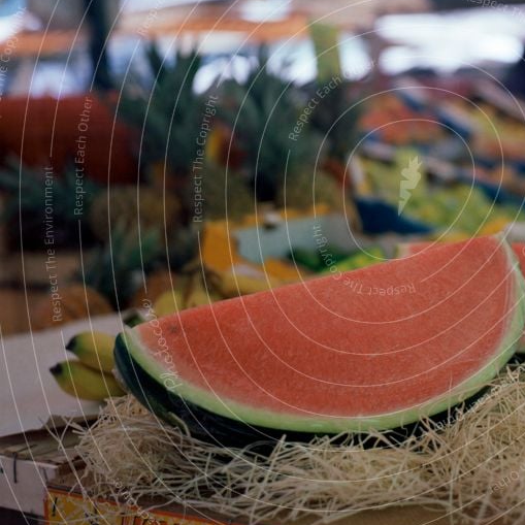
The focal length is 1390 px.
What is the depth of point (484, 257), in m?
1.184
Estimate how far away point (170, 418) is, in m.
1.048
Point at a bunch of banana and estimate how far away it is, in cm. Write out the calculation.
Position in the image: (89, 367)
Edges: (88, 398), (91, 330)
Size in the image = √((91 - 88)² + (398 - 330)²) = 68 px
True size ≈ 5.8 cm
Depth = focal length · true size / size in the image = 1390 · 5.8 / 68 = 118.6 cm
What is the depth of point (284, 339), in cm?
113.0
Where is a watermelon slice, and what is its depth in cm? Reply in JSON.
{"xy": [335, 349], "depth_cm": 113.2}
